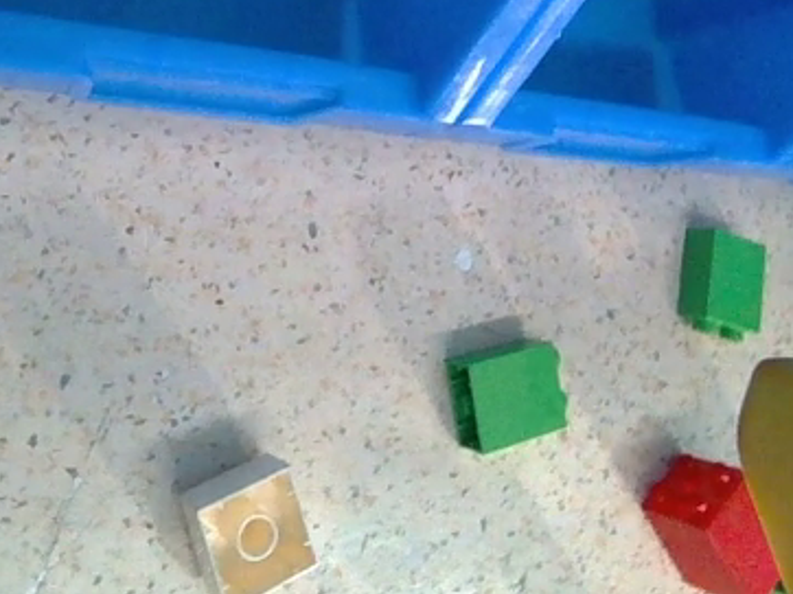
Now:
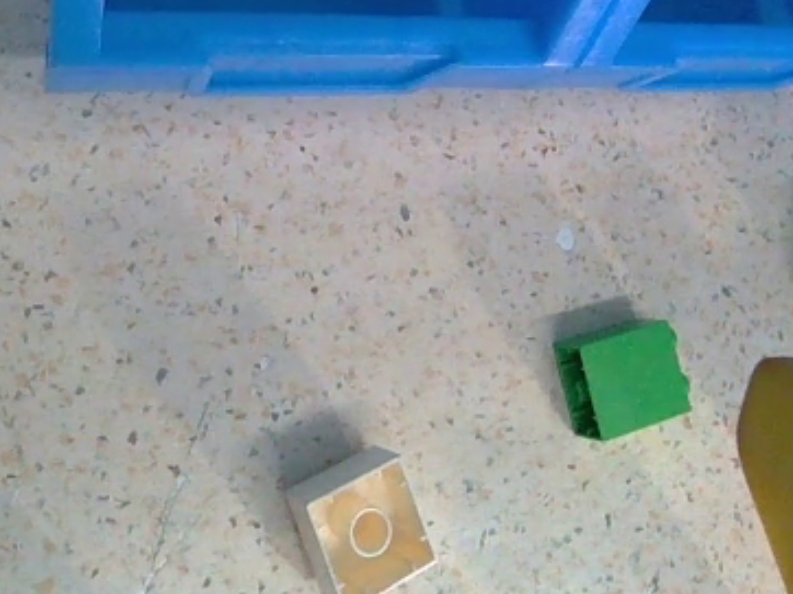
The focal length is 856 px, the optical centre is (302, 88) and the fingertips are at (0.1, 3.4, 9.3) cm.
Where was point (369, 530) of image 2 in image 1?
[256, 535]
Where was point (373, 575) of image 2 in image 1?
[257, 577]
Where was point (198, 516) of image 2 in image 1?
[92, 517]
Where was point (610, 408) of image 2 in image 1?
[492, 422]
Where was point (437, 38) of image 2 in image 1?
[321, 79]
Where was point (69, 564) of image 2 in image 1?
out of view
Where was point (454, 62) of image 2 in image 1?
[337, 105]
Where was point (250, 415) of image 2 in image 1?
[150, 421]
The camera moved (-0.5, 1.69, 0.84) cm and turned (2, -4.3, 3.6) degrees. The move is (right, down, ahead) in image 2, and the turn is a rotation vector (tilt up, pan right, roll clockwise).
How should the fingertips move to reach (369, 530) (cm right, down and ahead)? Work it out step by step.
Same point in image 1: (256, 535)
Lens distortion: small
With the camera's turn undone = (256, 535) rotated by (-2, 4.3, -3.6) degrees = (350, 574)
Shift in y = 574 - 530 = 44 px
Pixels from centre = 574 - 88 = 486 px
Depth = (focal length × move down - pixels from centre × move ahead) / shift = (856 × 1.69 - 486 × 0.84) / 44 = (1446.64 - 408.24) / 44 = 1038.4 / 44 = 23.6 cm
Right of the camera = (x - centre x) × depth / focal length = (369 - 302) × 23.6 / 856 = 1.8 cm
Down from the camera = (y - centre y) × depth / focal length = (530 - 88) × 23.6 / 856 = 12.2 cm
Offset = (right, down, depth) - fingertips = (1.8, 12.2, 23.6) - (0.1, 3.4, 9.3) = (1.7, 8.8, 14.3) cm
Between the fingers? no
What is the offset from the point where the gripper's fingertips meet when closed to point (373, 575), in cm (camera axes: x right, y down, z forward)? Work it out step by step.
Same point in image 1: (257, 577)
Lens distortion: small
With the camera's turn undone = (257, 577) rotated by (-2, 4.3, -3.6) degrees = (353, 617)
Shift in y = 617 - 575 = 42 px
Pixels from centre = 617 - 88 = 529 px
Depth = (focal length × move down - pixels from centre × move ahead) / shift = (856 × 1.69 - 529 × 0.84) / 42 = (1446.64 - 444.36) / 42 = 1002.28 / 42 = 23.9 cm
Right of the camera = (x - centre x) × depth / focal length = (373 - 302) × 23.9 / 856 = 2.0 cm
Down from the camera = (y - centre y) × depth / focal length = (575 - 88) × 23.9 / 856 = 13.6 cm
Offset = (right, down, depth) - fingertips = (2.0, 13.6, 23.9) - (0.1, 3.4, 9.3) = (1.9, 10.2, 14.6) cm
Between the fingers? no
